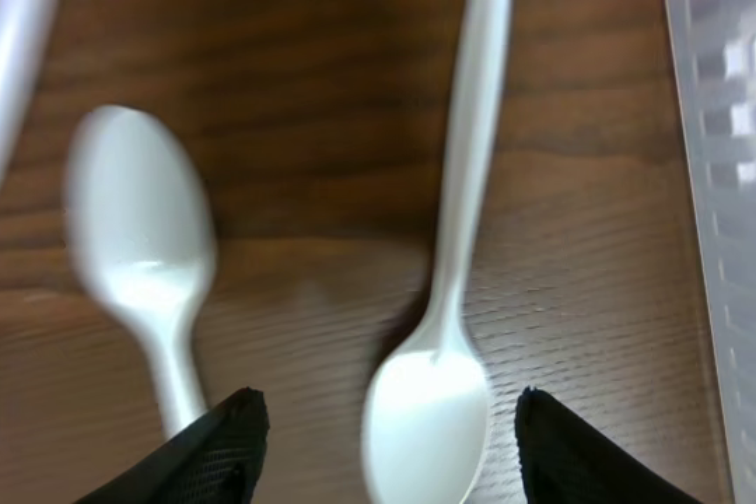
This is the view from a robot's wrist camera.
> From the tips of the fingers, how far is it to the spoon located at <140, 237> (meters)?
0.086 meters
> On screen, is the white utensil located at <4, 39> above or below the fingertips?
Above
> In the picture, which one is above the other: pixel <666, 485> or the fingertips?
The fingertips
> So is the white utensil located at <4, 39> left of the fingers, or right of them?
Left
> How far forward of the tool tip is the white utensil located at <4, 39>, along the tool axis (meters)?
0.063 meters
